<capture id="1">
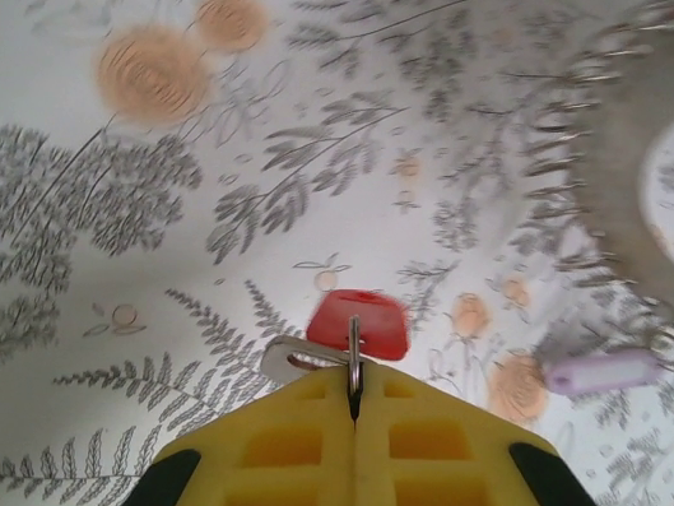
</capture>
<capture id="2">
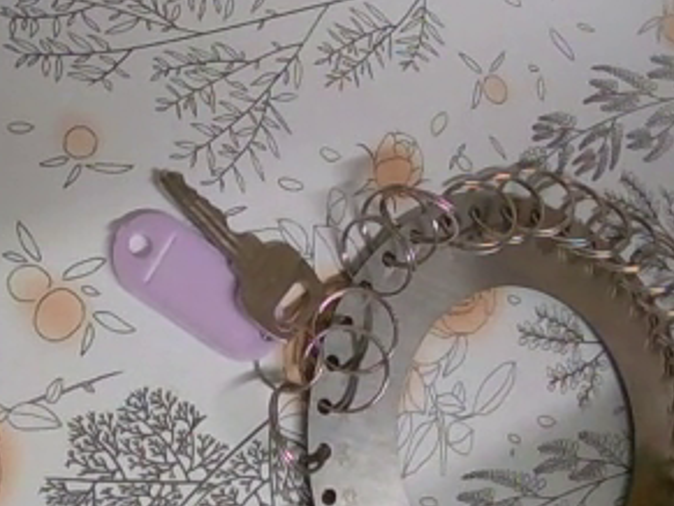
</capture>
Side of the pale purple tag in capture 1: right.
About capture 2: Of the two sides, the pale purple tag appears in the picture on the left.
